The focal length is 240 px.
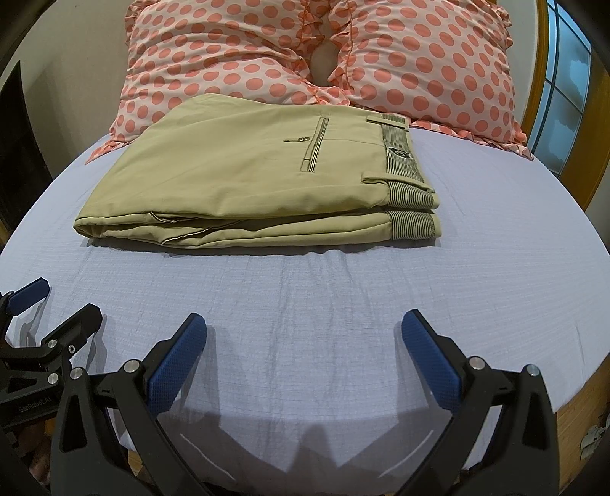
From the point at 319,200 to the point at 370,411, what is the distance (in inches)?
4.72

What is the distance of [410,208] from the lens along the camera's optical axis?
5.63 inches

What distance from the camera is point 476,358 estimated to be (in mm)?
61

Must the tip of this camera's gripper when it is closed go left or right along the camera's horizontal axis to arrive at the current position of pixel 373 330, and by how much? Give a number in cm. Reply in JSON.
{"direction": "right", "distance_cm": 3.5}

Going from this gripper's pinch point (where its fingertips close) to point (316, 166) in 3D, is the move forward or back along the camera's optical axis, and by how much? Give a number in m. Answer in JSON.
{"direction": "forward", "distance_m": 0.042}

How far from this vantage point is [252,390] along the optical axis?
94mm

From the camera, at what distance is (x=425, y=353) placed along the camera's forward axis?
0.268 ft

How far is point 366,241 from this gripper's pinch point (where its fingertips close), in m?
0.058

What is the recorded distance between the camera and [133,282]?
0.433ft

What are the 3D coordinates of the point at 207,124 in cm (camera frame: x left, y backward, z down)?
(10.9, -22.2, -13.9)

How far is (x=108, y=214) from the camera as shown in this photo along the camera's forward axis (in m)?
0.138

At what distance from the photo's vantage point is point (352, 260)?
143 mm

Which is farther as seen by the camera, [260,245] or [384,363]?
[260,245]

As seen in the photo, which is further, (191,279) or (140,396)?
(191,279)

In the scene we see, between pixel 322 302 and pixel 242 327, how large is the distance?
0.045m

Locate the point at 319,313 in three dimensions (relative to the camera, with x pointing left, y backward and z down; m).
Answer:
(-0.008, -0.121, 0.035)

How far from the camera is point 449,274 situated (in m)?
0.134

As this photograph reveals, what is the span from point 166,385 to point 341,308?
94 millimetres

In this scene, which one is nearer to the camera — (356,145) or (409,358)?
(409,358)

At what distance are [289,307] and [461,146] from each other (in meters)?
0.357

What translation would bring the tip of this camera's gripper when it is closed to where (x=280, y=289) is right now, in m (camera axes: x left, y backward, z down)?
(0.014, -0.002, -0.013)

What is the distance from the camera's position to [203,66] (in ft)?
1.008

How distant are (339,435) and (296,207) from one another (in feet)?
0.415

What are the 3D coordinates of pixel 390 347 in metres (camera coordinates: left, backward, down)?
(-0.044, -0.106, 0.050)

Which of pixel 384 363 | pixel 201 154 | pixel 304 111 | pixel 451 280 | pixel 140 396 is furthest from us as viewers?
pixel 304 111

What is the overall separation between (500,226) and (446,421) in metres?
0.181

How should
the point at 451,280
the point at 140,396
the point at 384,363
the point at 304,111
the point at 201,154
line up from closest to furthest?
the point at 140,396 < the point at 384,363 < the point at 451,280 < the point at 201,154 < the point at 304,111
